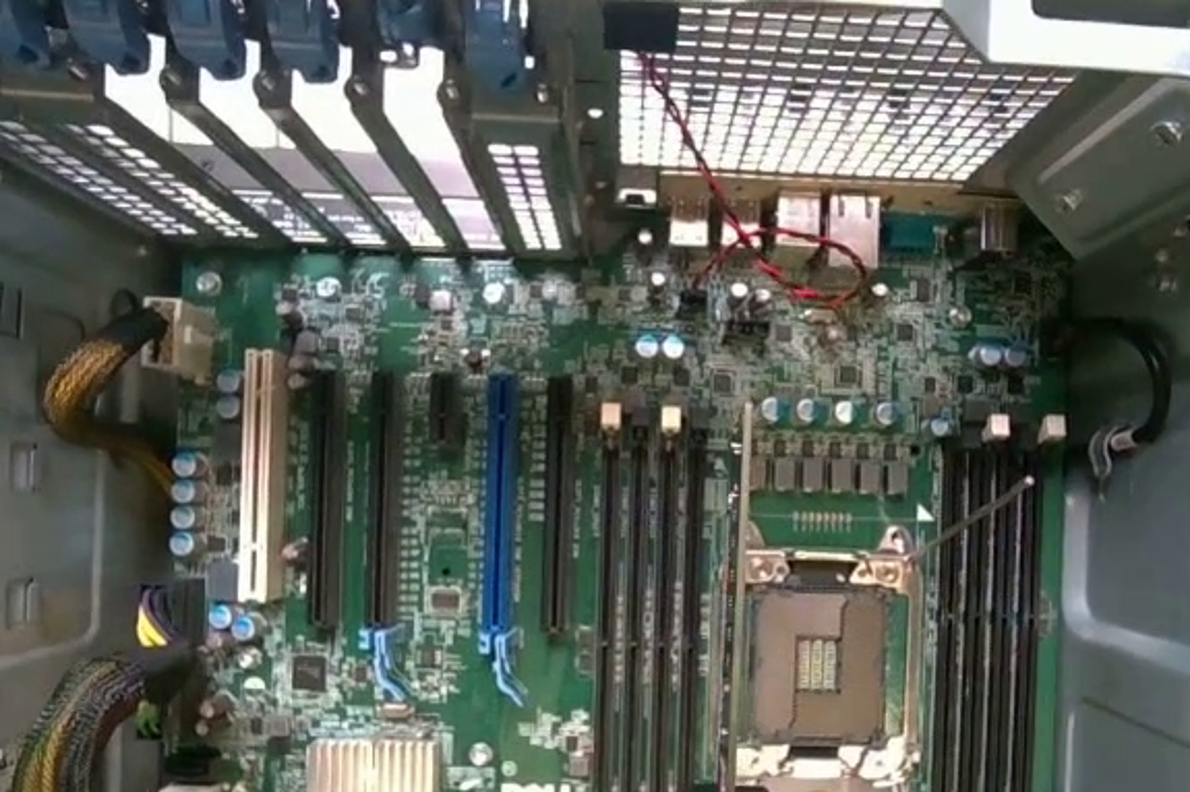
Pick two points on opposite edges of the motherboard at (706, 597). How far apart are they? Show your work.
Real size ≈ 30.6 cm
Opposite edges: (209, 624), (1059, 578)
Apparent size = sqrt((1059 - 209)^2 + (624 - 578)^2) = 851 px
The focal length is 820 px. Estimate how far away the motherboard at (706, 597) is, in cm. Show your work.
Depth = focal length * real size / apparent size = 820 * 30.6 / 851 = 29.5 cm
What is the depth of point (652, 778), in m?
0.293
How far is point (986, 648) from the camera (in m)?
0.301
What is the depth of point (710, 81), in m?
0.201
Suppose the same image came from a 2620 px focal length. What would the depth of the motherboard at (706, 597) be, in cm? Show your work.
Depth = focal length * real size / apparent size = 2620 * 30.6 / 851 = 94.2 cm
